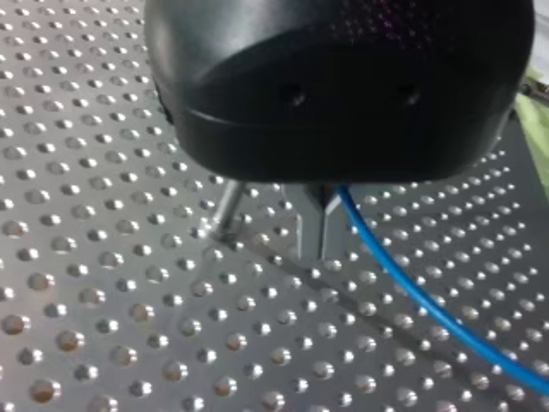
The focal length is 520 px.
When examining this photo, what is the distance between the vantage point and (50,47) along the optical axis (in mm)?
304

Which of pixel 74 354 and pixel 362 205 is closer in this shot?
pixel 74 354

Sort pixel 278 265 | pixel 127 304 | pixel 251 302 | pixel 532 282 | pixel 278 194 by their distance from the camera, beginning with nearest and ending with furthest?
pixel 127 304
pixel 251 302
pixel 278 265
pixel 278 194
pixel 532 282

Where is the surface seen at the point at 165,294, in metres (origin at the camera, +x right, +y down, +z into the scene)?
(-0.046, 0.038, 0.222)

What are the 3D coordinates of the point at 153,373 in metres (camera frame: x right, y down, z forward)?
(-0.046, 0.063, 0.197)

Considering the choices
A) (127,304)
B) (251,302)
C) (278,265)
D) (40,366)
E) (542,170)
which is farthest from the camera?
(542,170)

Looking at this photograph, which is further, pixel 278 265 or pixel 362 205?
pixel 362 205

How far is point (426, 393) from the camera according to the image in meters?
0.232

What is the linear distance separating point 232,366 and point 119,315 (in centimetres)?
5.0

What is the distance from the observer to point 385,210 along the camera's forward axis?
12.20 inches

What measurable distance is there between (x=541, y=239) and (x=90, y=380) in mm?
293

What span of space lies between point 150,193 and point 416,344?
0.488 feet

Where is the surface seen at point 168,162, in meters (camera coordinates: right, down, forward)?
(-0.055, -0.023, 0.274)

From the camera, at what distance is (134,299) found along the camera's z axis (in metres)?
0.215

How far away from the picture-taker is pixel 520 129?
1.451 ft

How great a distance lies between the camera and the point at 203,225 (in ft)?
0.832

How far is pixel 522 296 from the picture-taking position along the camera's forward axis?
0.300 meters

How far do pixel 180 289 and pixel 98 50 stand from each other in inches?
6.80

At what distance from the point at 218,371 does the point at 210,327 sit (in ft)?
0.066

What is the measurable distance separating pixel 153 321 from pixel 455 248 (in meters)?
0.185

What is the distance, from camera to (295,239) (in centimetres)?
26.9

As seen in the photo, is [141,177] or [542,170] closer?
[141,177]

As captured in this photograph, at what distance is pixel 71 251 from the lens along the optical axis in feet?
0.723
